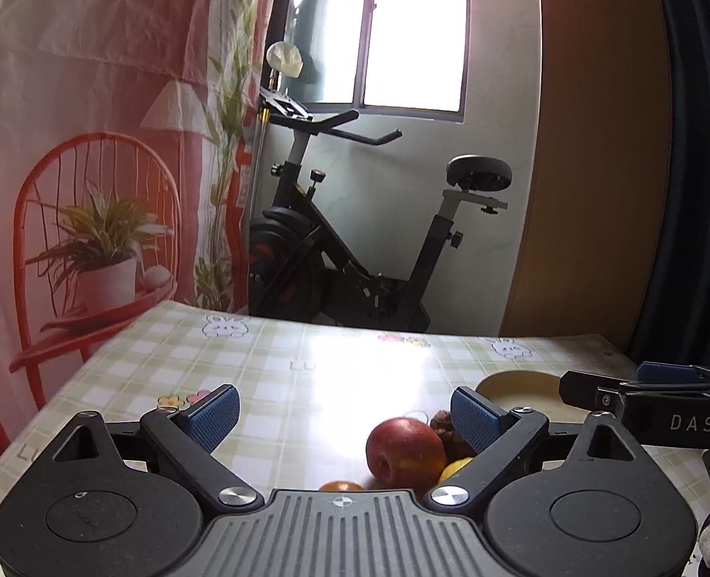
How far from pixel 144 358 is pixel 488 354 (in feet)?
1.66

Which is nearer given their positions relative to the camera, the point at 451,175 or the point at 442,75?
the point at 451,175

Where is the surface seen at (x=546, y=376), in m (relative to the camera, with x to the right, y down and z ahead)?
(0.257, 0.114, 0.424)

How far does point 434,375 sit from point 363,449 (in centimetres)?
17.9

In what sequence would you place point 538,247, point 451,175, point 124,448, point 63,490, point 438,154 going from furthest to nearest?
point 438,154 → point 451,175 → point 538,247 → point 124,448 → point 63,490

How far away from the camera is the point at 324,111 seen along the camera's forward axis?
1.48m

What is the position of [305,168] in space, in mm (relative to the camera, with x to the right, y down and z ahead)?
(-216, -528, 1521)

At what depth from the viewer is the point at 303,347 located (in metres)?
0.50

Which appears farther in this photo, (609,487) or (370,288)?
(370,288)

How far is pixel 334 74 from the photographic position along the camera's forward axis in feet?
4.98

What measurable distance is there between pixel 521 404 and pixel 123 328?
694 millimetres

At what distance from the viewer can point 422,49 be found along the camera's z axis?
136.2cm

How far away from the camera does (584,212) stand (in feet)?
2.06

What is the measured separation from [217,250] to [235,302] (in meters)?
0.22

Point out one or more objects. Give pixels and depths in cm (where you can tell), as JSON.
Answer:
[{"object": "yellow fruit", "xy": [454, 467]}, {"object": "plate", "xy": [519, 391], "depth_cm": 42.0}, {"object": "orange fruit", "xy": [342, 485]}, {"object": "mangosteen", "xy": [443, 425]}, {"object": "apple", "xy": [406, 450], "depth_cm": 25.4}]

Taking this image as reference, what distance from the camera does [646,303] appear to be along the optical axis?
0.59 meters

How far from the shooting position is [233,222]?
1164mm

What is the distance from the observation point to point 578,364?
1.705 feet
